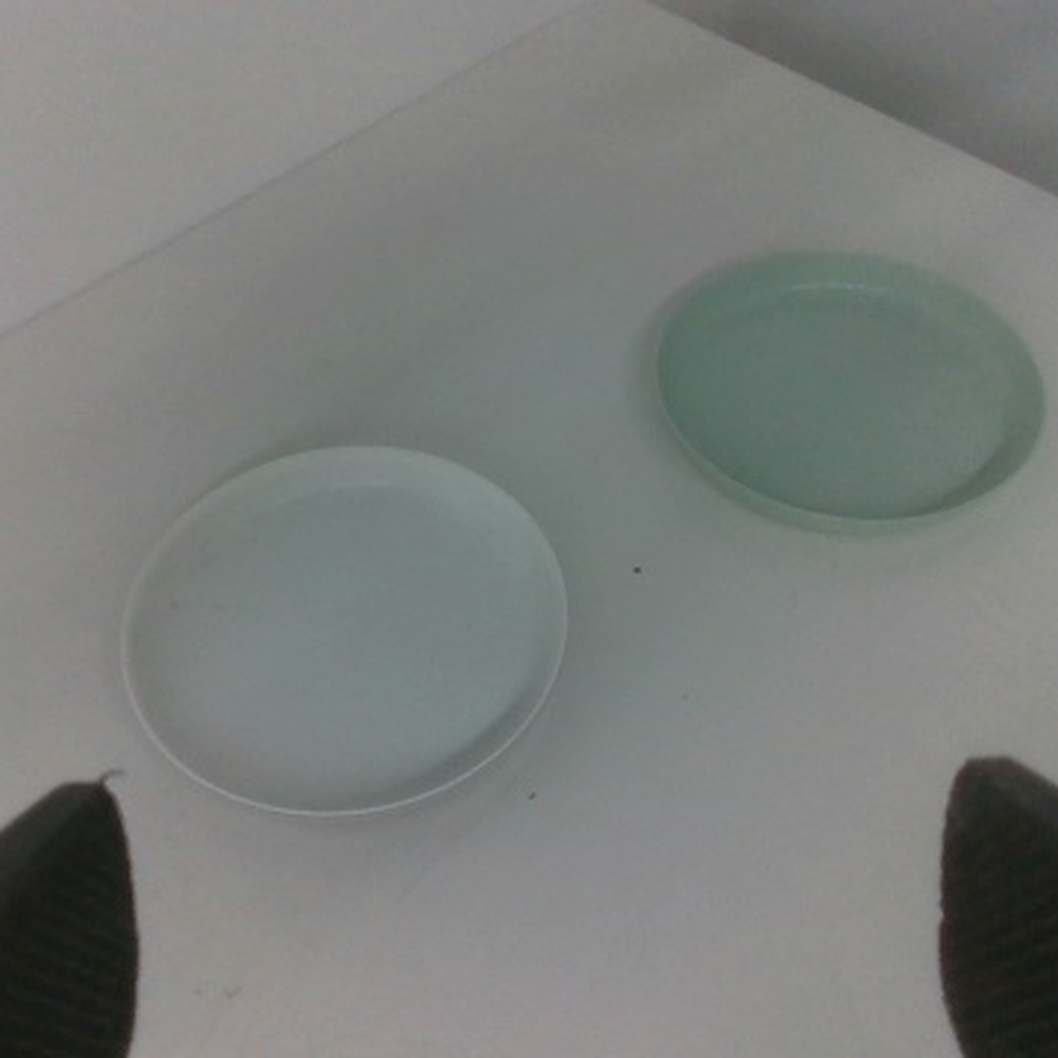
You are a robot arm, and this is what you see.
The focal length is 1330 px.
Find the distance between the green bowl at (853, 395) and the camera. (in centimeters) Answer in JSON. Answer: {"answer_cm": 66.9}
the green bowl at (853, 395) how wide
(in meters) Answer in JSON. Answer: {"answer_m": 0.185}
